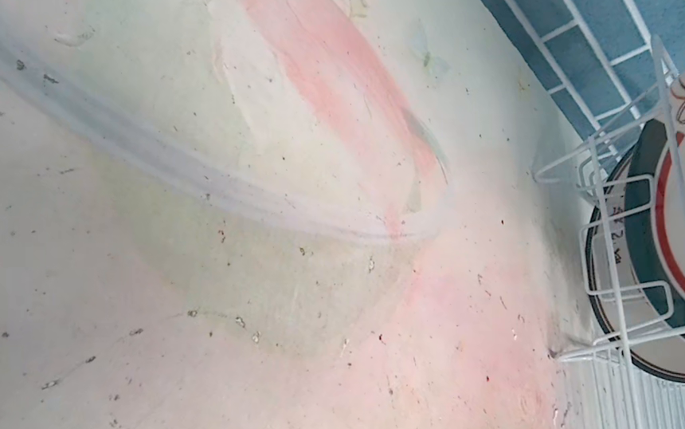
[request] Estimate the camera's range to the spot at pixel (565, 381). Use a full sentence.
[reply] Seen from the camera, the spot at pixel (565, 381) lies at a depth of 15.8 in.
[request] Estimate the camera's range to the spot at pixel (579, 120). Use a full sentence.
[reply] Seen from the camera, the spot at pixel (579, 120) lies at a depth of 22.7 in.
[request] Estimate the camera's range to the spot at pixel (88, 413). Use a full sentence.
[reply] Seen from the camera, the spot at pixel (88, 413) lies at a depth of 6.7 in.
